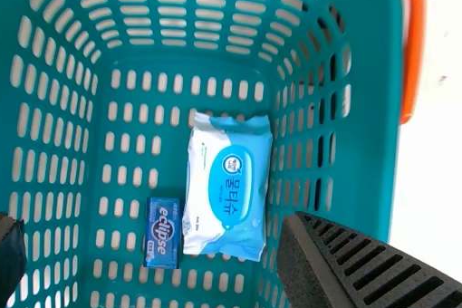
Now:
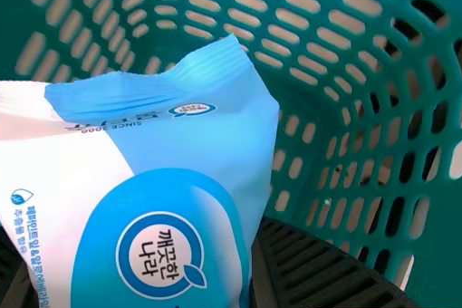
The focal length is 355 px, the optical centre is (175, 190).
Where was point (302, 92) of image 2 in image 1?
[243, 61]
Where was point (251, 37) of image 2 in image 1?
[185, 33]
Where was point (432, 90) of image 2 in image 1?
[326, 45]
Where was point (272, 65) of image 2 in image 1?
[211, 48]
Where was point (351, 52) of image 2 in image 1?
[265, 25]
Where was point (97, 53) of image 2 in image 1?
[68, 93]
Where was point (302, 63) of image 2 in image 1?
[233, 41]
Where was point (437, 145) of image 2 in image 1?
[334, 92]
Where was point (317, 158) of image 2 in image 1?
[271, 111]
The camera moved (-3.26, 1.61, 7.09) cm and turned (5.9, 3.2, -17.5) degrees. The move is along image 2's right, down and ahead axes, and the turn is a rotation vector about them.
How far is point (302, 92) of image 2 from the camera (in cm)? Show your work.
Match in image 1: (243, 61)
Lens distortion: small
With the camera's turn undone = (243, 61) rotated by (-5.9, -3.2, 17.5) degrees = (250, 124)
Disparity in x = 250 − 302 = -52 px
Pixels from centre = 250 − 175 = 75 px
Depth = (focal length × move right − pixels from centre × move ahead) ÷ disparity = (355 × (-3.26) − 75 × 7.09) ÷ (-52) = (-1157.3 − 531.75) ÷ (-52) = -1689.05 ÷ (-52) = 32.5 cm
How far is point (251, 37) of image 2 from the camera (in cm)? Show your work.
Match in image 1: (185, 33)
Lens distortion: small
With the camera's turn undone = (185, 33) rotated by (-5.9, -3.2, 17.5) degrees = (205, 82)
Disparity in x = 205 − 251 = -46 px
Pixels from centre = 205 − 175 = 30 px
Depth = (focal length × move right − pixels from centre × move ahead) ÷ disparity = (355 × (-3.26) − 30 × 7.09) ÷ (-46) = (-1157.3 − 212.7) ÷ (-46) = -1370 ÷ (-46) = 29.8 cm
